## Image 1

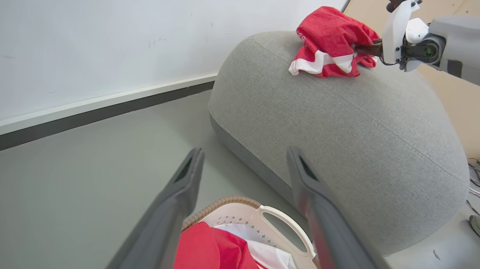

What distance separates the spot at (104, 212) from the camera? roughly 38.2 centimeters
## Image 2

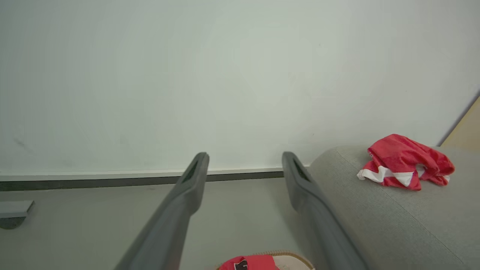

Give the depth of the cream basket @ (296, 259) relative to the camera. roughly 43.4 centimeters
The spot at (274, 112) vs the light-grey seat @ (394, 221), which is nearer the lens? the light-grey seat @ (394, 221)
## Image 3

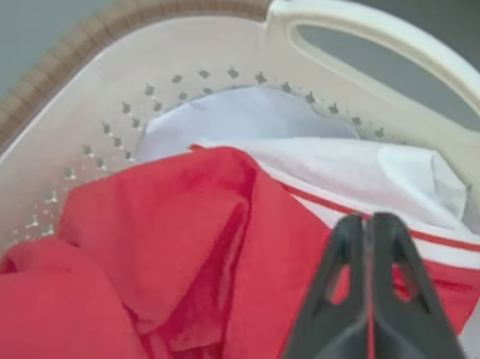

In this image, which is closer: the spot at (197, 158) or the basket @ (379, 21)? the basket @ (379, 21)
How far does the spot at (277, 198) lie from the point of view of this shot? roughly 23.8 centimeters
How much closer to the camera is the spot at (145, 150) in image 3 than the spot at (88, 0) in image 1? 7.5 centimeters
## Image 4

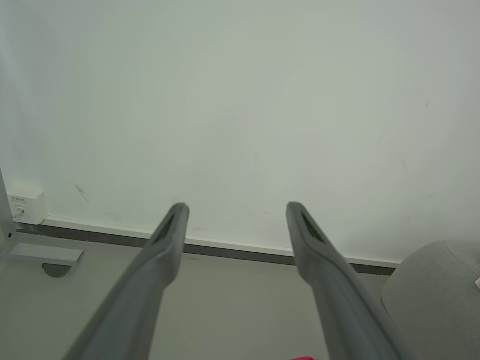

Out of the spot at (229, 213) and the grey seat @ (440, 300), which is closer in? the grey seat @ (440, 300)
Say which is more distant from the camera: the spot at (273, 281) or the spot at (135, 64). the spot at (273, 281)
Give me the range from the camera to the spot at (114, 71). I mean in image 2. roughly 46.4 centimeters
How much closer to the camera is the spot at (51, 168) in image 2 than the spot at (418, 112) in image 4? 9.7 centimeters
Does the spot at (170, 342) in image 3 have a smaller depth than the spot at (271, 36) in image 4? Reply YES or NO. YES
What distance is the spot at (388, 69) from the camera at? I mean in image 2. roughly 73.2 centimeters
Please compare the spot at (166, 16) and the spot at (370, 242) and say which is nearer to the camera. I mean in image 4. the spot at (166, 16)
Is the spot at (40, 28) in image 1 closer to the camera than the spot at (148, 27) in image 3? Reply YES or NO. NO
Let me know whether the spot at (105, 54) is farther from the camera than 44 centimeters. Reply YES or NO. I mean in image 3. NO
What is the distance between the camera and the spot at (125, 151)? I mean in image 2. roughly 59.0 centimeters
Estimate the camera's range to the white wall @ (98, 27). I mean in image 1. roughly 39.7 centimeters
